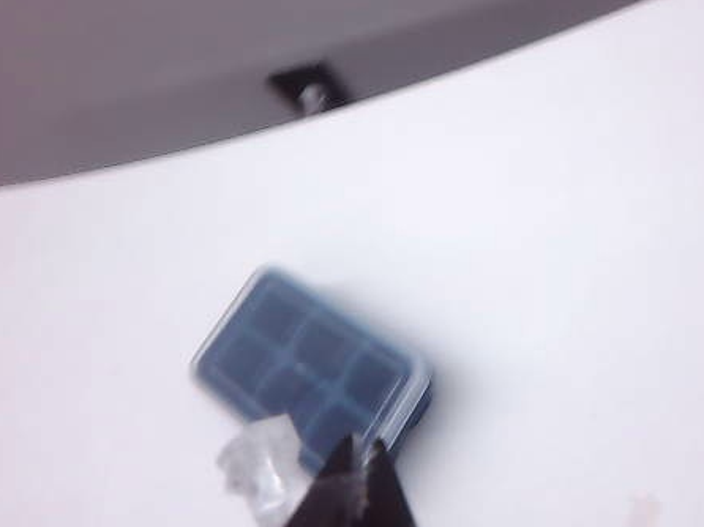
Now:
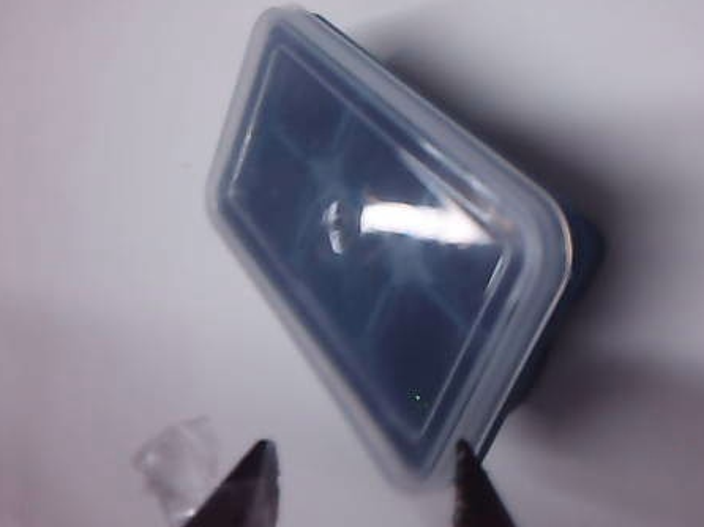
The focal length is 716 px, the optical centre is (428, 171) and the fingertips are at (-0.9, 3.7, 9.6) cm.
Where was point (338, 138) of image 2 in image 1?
[298, 331]
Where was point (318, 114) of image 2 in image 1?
[280, 322]
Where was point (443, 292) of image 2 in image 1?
[359, 403]
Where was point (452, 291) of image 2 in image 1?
[364, 402]
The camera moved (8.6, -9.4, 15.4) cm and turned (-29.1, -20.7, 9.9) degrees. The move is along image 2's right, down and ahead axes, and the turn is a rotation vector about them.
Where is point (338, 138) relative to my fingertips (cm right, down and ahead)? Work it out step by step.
In image 1: (298, 331)
Lens distortion: small
With the camera's turn undone = (298, 331) rotated by (29.1, 20.7, -9.9) degrees = (561, -47)
Shift in x = 561 - 338 = 223 px
Pixels from centre = 561 - 428 = 133 px
Depth = (focal length × move right - pixels from centre × move ahead) / shift = (716 × 8.6 - 133 × 15.4) / 223 = (6157.6 - 2048.2) / 223 = 4109.4 / 223 = 18.4 cm
Right of the camera = (x - centre x) × depth / focal length = (338 - 428) × 18.4 / 716 = -2.3 cm
Down from the camera = (y - centre y) × depth / focal length = (138 - 171) × 18.4 / 716 = -0.8 cm
From the fingertips = (right, down, depth) - fingertips = (-2.3, -0.8, 18.4) - (-0.9, 3.7, 9.6) = (-1.4, -4.5, 8.8) cm
Is that point where the fingertips would close? no
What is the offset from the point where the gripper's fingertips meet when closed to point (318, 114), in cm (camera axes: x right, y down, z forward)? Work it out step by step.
In image 1: (280, 322)
Lens distortion: small
With the camera's turn undone = (280, 322) rotated by (29.1, 20.7, -9.9) degrees = (542, -52)
Shift in x = 542 - 318 = 224 px
Pixels from centre = 542 - 428 = 114 px
Depth = (focal length × move right - pixels from centre × move ahead) / shift = (716 × 8.6 - 114 × 15.4) / 224 = (6157.6 - 1755.6) / 224 = 4402 / 224 = 19.7 cm
Right of the camera = (x - centre x) × depth / focal length = (318 - 428) × 19.7 / 716 = -3.0 cm
Down from the camera = (y - centre y) × depth / focal length = (114 - 171) × 19.7 / 716 = -1.6 cm
From the fingertips = (right, down, depth) - fingertips = (-3.0, -1.6, 19.7) - (-0.9, 3.7, 9.6) = (-2.1, -5.3, 10.1) cm
Is that point where the fingertips would close? no
